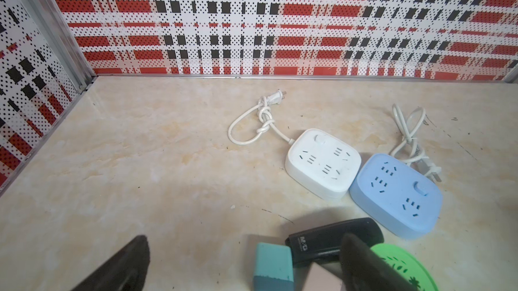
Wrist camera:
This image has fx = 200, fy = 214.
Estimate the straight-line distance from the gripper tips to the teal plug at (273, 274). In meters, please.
0.141 m

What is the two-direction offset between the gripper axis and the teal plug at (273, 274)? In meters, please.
right: 0.032 m, then down: 0.124 m

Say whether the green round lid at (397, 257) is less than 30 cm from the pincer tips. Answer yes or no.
yes

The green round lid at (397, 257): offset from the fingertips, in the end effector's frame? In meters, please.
right: 0.157 m, then down: 0.104 m, then forward: 0.062 m

